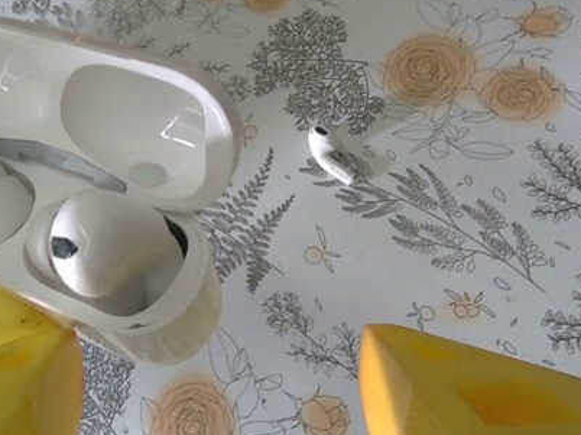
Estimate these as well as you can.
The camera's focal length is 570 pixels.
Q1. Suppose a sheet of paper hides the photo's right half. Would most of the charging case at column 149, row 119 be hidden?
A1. No.

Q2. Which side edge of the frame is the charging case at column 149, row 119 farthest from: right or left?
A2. Right.

